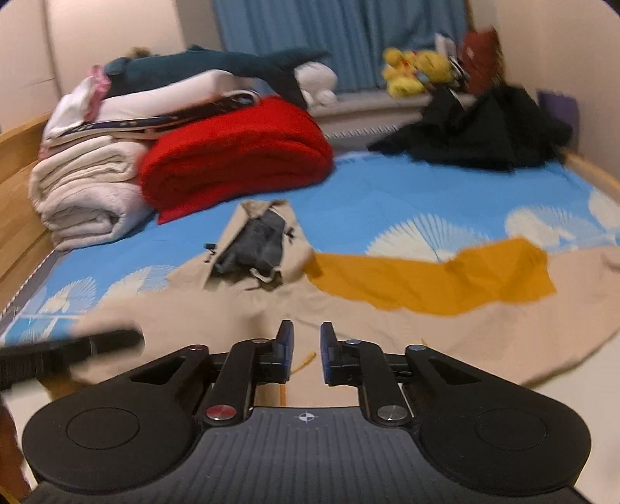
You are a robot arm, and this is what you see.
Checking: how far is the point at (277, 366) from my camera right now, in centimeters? 9.4 cm
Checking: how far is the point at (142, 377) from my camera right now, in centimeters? 7.1 cm
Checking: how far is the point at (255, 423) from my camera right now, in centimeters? 5.4 cm
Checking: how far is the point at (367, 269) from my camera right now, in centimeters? 45.7 cm
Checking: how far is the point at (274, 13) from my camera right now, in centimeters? 136.0 cm
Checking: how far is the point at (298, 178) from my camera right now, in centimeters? 80.3 cm
